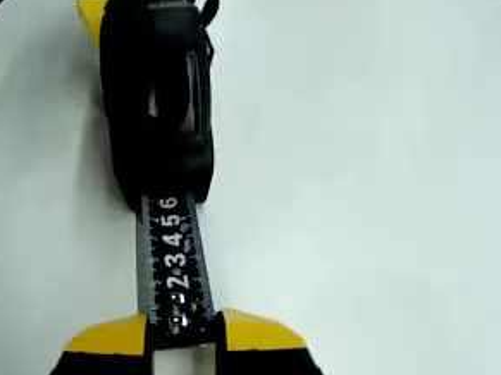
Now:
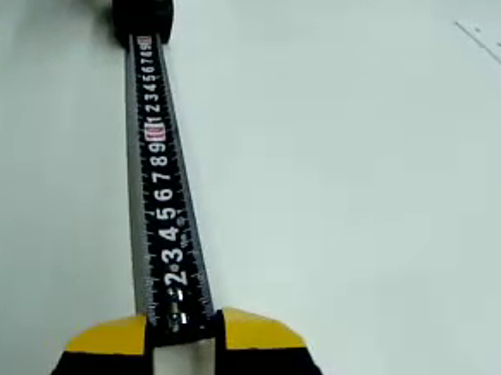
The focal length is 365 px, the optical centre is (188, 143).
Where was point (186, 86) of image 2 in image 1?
hidden
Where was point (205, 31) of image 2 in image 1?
[263, 182]
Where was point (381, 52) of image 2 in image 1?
[496, 204]
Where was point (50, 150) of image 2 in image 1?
out of view
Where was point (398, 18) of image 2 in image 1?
[500, 125]
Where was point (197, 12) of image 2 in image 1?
[246, 133]
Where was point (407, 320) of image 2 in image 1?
out of view
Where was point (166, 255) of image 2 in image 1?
moved
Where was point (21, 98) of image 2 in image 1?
out of view
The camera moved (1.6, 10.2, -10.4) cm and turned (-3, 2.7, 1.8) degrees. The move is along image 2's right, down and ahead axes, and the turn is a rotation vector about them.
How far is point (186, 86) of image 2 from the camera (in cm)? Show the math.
In image 1: hidden, so can't triangulate
Depth ≈ 23.9 cm
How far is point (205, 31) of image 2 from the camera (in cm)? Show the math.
In image 1: (263, 182)
Lens distortion: small
With the camera's turn undone = (263, 182) rotated by (3, -2.7, -1.8) degrees = (246, 160)
Shift in y = 160 − 31 = 129 px
Pixels from centre = 160 − 143 = 17 px
Depth = (focal length × move down − pixels from centre × move ahead) / shift = (365 × 10.2 − 17 × (-10.4)) / 129 = (3723 − (-176.8)) / 129 = 3899.8 / 129 = 30.2 cm
